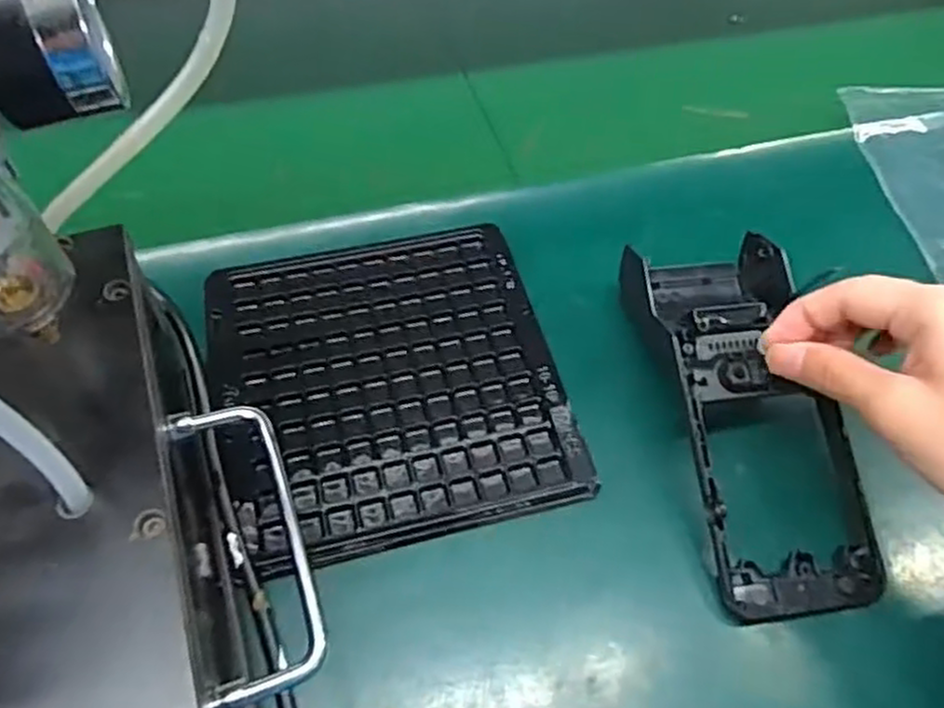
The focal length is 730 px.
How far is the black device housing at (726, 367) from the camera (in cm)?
35.1
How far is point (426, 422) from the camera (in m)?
0.352
